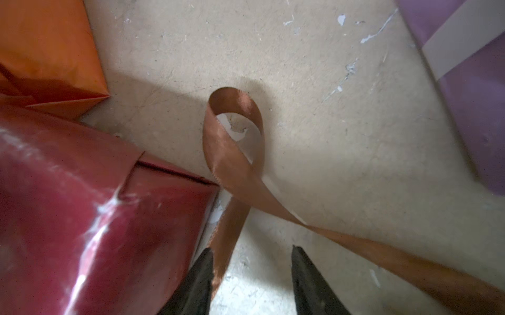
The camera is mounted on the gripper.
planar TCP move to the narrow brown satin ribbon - right 10.0 cm; down 0.8 cm
